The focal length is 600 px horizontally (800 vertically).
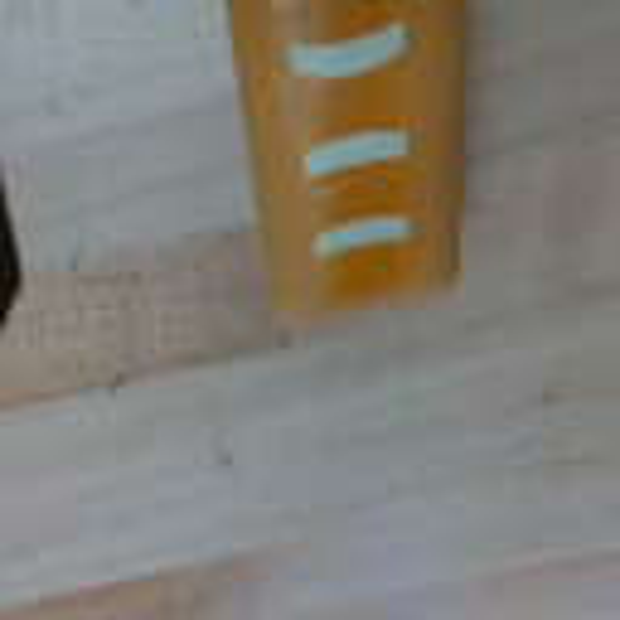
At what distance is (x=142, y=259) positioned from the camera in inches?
6.49

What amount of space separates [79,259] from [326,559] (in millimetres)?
135

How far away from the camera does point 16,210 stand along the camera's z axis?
0.155m

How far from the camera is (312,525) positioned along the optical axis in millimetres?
229

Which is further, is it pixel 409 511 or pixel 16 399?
pixel 409 511

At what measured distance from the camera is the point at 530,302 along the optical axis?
0.180 m

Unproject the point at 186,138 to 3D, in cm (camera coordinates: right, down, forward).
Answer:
(-3.1, -3.1, 14.8)

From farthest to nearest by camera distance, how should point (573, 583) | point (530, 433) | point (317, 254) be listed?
point (573, 583) > point (530, 433) > point (317, 254)

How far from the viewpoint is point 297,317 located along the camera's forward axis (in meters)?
0.144

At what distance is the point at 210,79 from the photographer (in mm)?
141

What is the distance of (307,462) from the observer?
0.692 ft

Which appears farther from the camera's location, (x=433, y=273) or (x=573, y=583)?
(x=573, y=583)

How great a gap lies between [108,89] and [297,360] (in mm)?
81

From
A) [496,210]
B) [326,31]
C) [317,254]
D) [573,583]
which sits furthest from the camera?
[573,583]

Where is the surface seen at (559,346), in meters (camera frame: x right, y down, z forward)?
(0.078, 0.009, 0.190)

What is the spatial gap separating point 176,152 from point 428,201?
63mm

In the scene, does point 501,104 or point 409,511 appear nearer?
point 501,104

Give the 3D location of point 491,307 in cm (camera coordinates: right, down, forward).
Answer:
(5.4, 0.0, 18.0)

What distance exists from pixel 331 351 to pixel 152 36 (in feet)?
0.282

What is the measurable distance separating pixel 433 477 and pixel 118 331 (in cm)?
11.7

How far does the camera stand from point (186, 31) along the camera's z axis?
5.32 inches

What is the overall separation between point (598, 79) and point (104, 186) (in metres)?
0.124

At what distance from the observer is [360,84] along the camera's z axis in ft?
0.377
